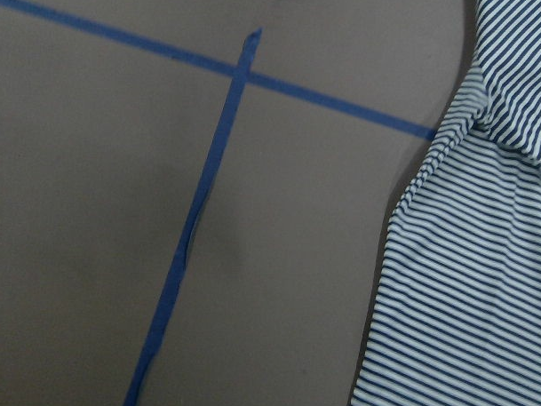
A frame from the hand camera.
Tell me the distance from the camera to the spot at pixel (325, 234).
28.2 centimeters

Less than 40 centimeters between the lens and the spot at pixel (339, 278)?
Yes

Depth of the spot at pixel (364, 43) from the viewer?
31.7 centimeters

